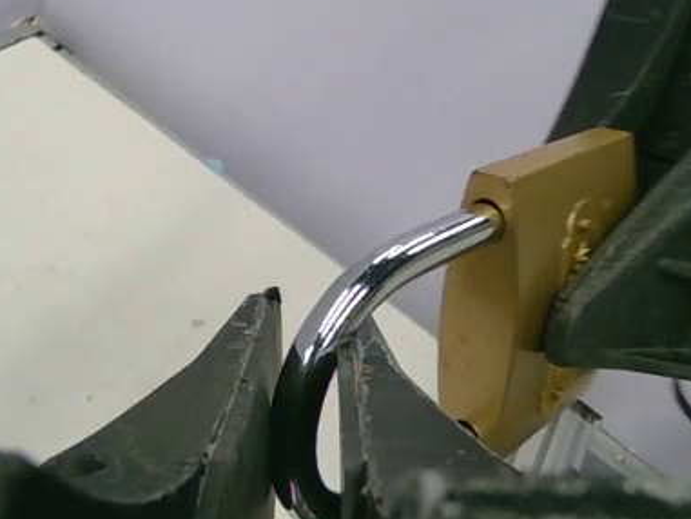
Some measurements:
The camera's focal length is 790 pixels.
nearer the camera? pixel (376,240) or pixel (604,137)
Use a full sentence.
When pixel (376,240) and pixel (604,137) are compared by distance to the camera, the closer is pixel (604,137).
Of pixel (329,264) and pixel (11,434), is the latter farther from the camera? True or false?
false
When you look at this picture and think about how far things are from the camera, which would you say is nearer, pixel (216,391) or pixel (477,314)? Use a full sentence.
Of pixel (216,391) and pixel (477,314), the camera is closer to pixel (216,391).
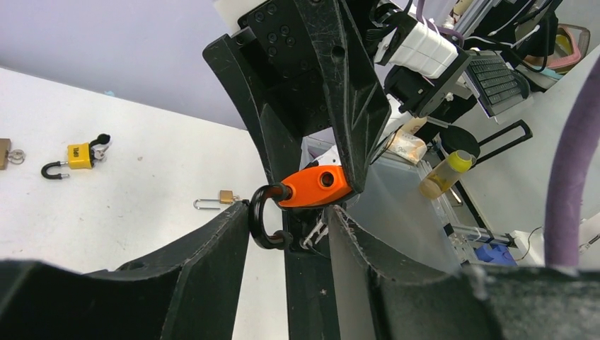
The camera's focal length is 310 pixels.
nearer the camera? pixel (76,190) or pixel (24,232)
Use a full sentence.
When pixel (76,190) and pixel (24,232) are compared by distance to the camera, the closer is pixel (24,232).
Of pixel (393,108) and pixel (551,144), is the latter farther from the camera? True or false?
true
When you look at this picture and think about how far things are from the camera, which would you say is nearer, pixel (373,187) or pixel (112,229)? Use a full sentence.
Of pixel (373,187) and pixel (112,229), the camera is closer to pixel (112,229).
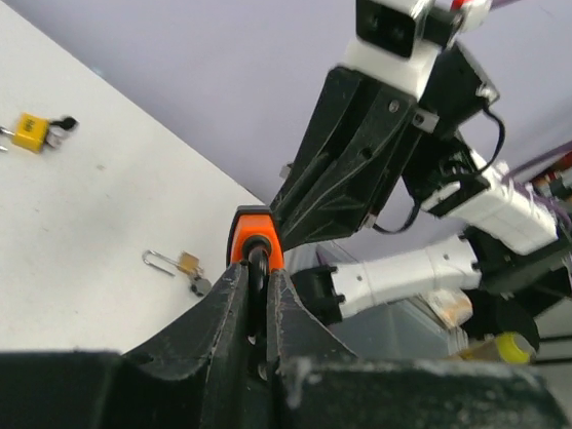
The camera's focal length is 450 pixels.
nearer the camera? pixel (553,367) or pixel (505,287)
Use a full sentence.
When pixel (553,367) and pixel (505,287) are compared by distance to the camera, the closer is pixel (505,287).
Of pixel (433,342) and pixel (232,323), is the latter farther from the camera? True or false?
false
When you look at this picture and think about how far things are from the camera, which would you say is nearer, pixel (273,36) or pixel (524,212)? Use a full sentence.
Of pixel (273,36) and pixel (524,212), the camera is closer to pixel (524,212).
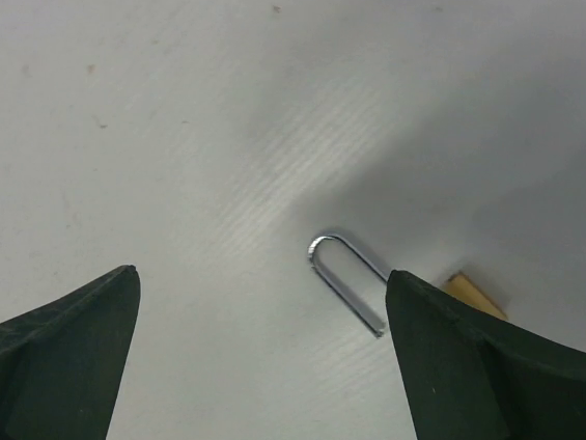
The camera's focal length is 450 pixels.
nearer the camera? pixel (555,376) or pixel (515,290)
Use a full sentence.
When pixel (555,376) and pixel (515,290) are compared by distance to the camera, the closer is pixel (555,376).
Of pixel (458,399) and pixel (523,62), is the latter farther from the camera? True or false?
true
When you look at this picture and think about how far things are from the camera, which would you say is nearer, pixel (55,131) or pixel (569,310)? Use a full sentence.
Of pixel (55,131) and pixel (569,310), the camera is closer to pixel (569,310).
